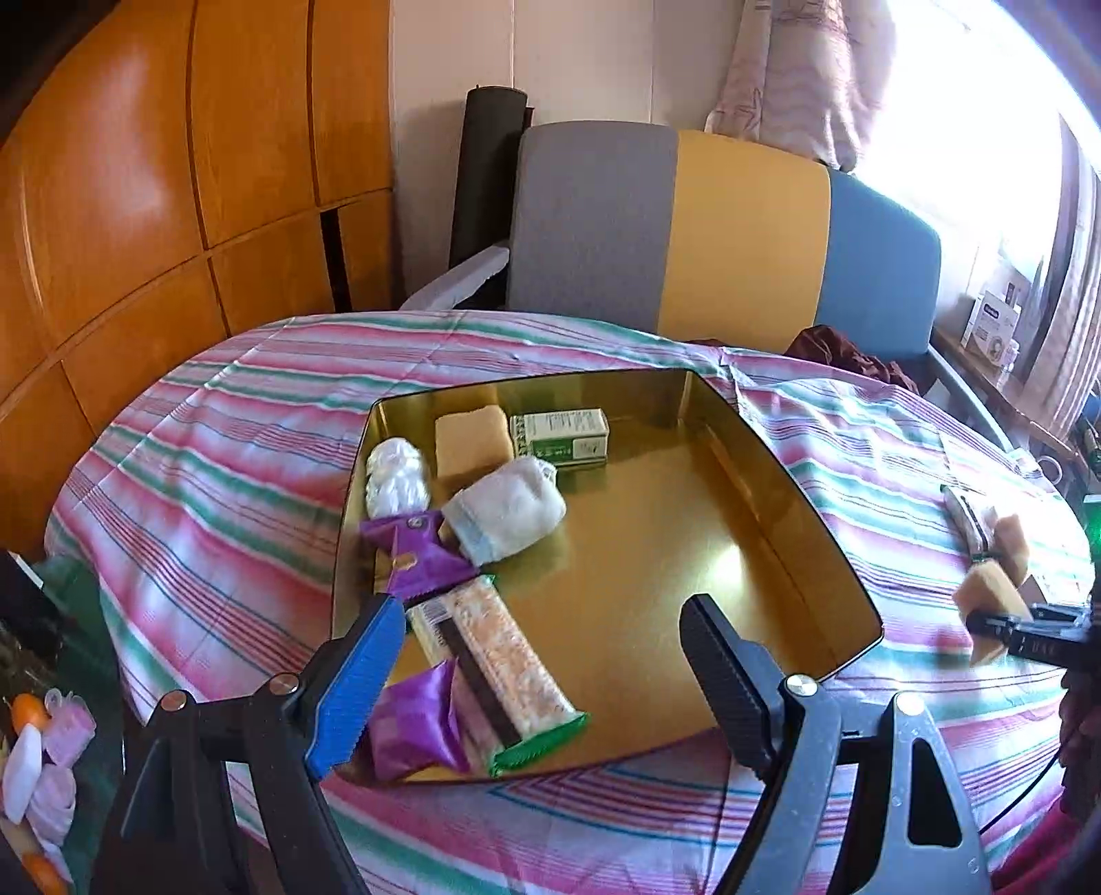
| the sponge or the gold-lined box in front | gold-lined box |
| the green carton longest visible dimension (cm) | 7.2 |
| the green carton measured width (cm) | 4.4 |
| the snack bar/the white cloth roll farther from lens | white cloth roll |
